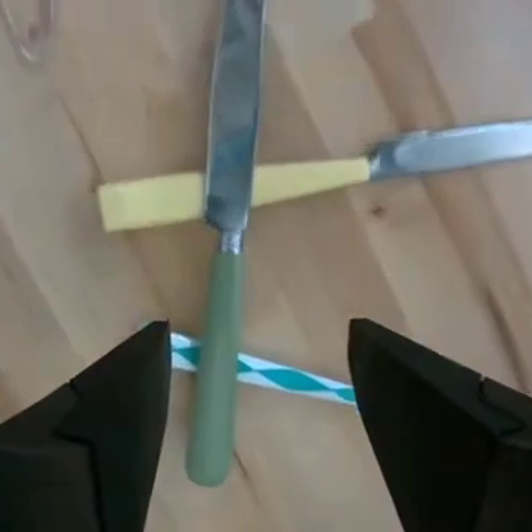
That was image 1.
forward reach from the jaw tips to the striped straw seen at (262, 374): 0.083 m
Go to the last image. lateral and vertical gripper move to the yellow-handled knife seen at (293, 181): right: 0.018 m; up: 0.017 m
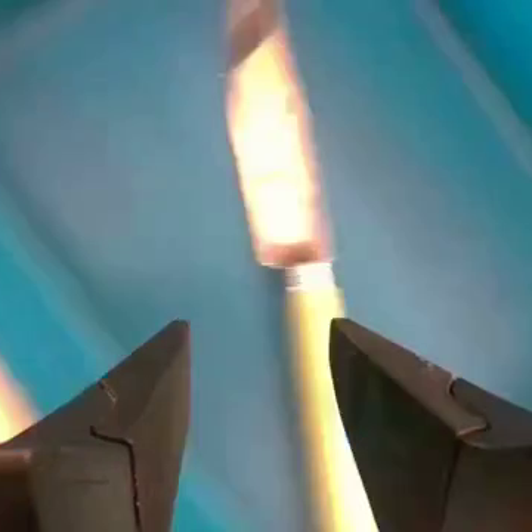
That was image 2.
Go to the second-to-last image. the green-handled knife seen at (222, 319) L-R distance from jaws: left: 0.012 m
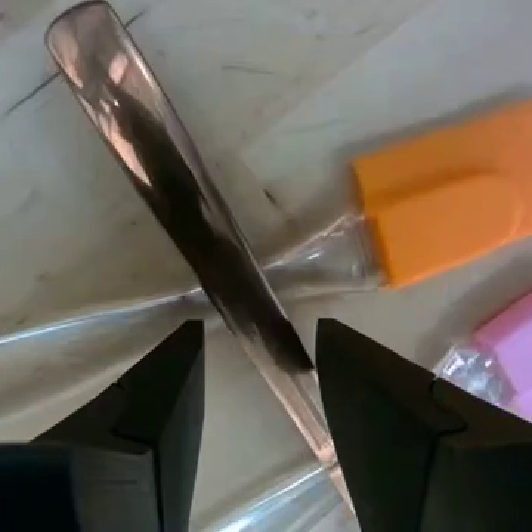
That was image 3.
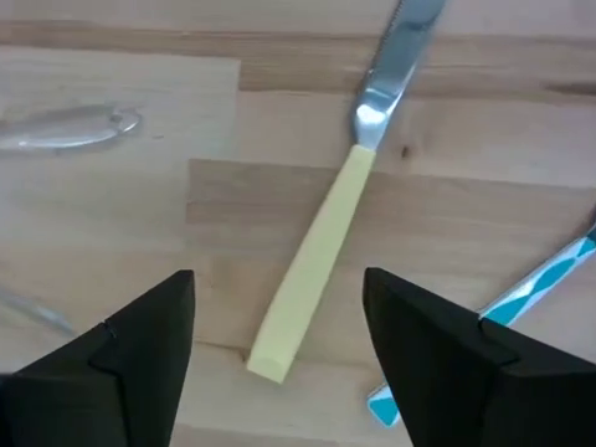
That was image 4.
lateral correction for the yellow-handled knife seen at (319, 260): right
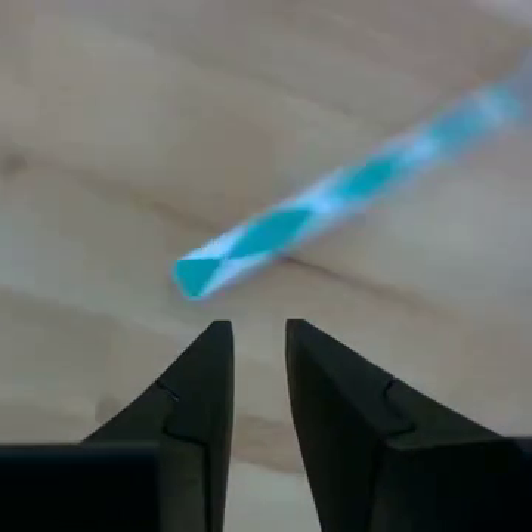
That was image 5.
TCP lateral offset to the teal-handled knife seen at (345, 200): right: 0.029 m
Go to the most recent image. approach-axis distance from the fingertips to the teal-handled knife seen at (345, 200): 0.061 m
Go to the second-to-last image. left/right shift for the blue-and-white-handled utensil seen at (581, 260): right: 0.130 m
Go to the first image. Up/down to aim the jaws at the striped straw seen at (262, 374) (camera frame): down
